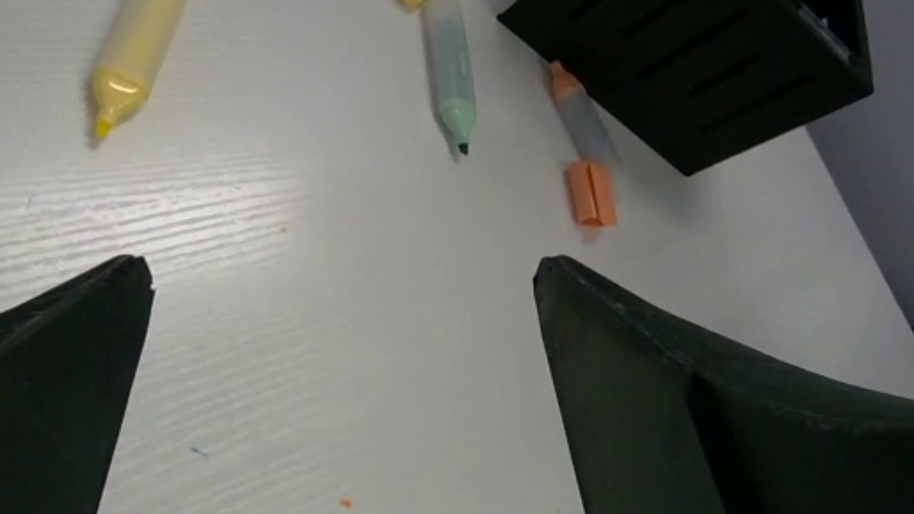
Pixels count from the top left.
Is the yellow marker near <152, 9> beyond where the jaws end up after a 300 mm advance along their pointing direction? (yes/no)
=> No
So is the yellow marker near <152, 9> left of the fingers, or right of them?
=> It's left for the yellow marker near <152, 9>.
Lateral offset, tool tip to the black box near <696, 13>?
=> About 20.2 cm right, I think.
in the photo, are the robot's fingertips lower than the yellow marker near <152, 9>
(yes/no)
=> Yes.
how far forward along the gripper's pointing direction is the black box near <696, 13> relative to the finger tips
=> Roughly 25.9 cm ahead of the tips.
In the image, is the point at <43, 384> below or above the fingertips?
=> The point at <43, 384> appears below the fingertips in the image.
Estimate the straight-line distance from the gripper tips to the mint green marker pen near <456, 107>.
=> My estimate: 25.1 cm.
